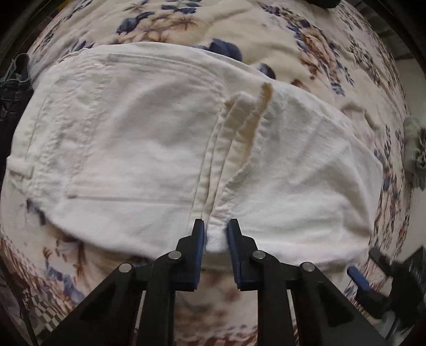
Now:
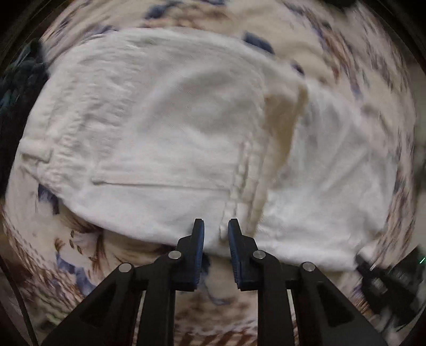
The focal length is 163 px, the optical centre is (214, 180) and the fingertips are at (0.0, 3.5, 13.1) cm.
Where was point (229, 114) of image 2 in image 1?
[189, 125]
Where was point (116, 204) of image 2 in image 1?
[87, 216]
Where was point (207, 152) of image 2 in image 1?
[168, 165]
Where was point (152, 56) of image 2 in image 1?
[116, 74]
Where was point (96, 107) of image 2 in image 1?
[68, 127]
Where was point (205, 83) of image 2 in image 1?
[165, 97]
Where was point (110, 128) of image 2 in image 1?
[80, 146]
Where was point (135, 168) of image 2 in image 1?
[102, 183]
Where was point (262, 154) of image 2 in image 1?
[223, 162]
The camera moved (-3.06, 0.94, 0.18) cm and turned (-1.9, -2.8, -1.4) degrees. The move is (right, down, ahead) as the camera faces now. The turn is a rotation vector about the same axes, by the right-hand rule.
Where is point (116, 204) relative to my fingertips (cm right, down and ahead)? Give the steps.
Match in image 1: (87, 216)
Lens distortion: too large to triangulate
Depth ≈ 12.7 cm
Right of the camera ≈ -8.9 cm
Down from the camera ≈ 2.1 cm
From the fingertips = (right, down, depth) − fingertips = (-8.9, 2.1, 12.7) − (0.0, 3.5, 13.1) = (-8.9, -1.4, -0.4) cm
If I closed now, would that point be between the fingertips? no
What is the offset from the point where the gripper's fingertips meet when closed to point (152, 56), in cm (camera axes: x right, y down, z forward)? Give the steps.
Match in image 1: (116, 74)
Lens distortion: too large to triangulate
Depth ≈ 12.5 cm
Right of the camera ≈ -6.6 cm
Down from the camera ≈ -13.1 cm
From the fingertips = (right, down, depth) − fingertips = (-6.6, -13.1, 12.5) − (0.0, 3.5, 13.1) = (-6.6, -16.6, -0.6) cm
If I closed now, would that point be between the fingertips? no
